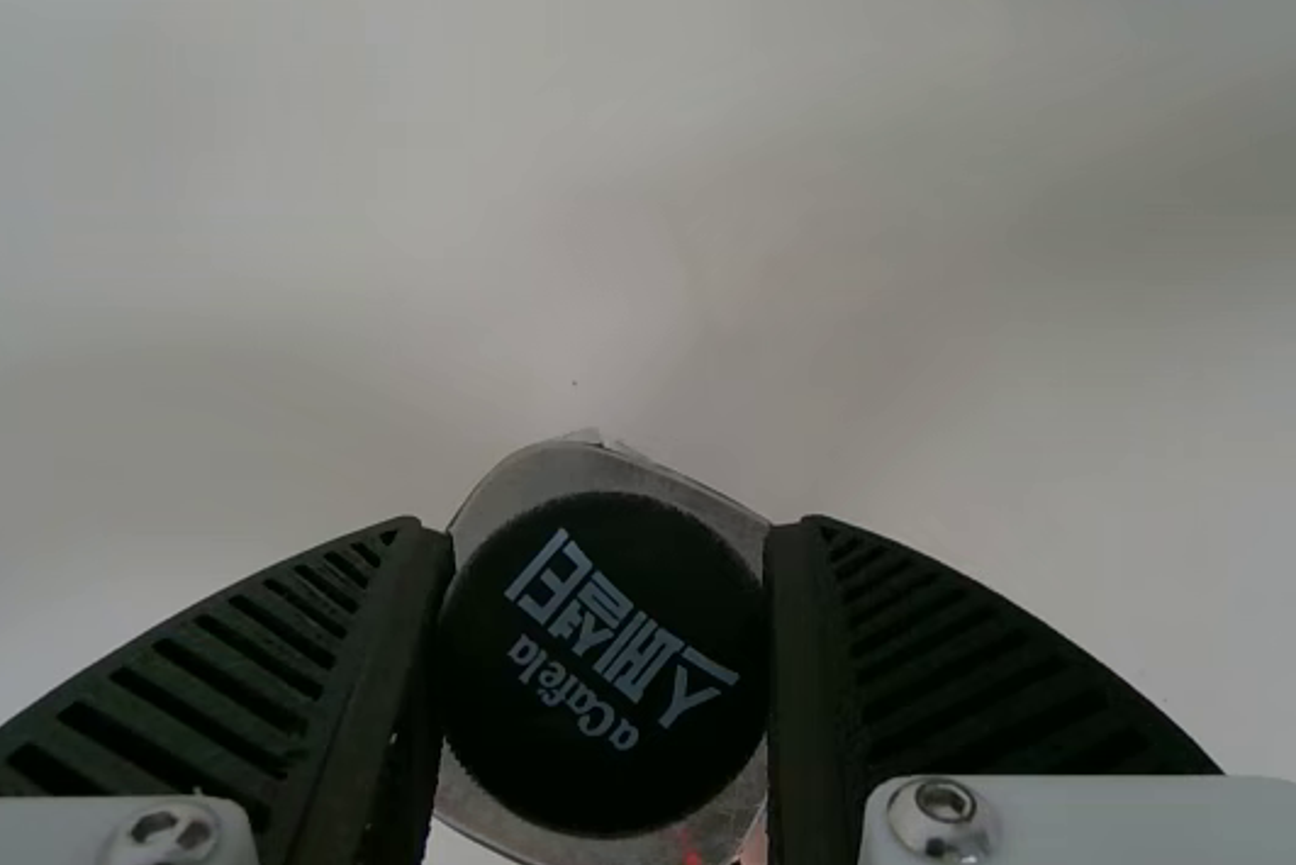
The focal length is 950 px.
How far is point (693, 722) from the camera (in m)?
0.108
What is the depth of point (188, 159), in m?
0.288
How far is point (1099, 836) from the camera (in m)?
0.067
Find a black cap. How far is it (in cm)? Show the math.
Pixel: (605, 620)
Edges: (604, 493), (604, 834)
Apparent span = 834 - 493 = 341 px
True span ≈ 3.9 cm
Distance from the camera = focal length · true span / apparent span = 950 · 3.9 / 341 = 10.9 cm
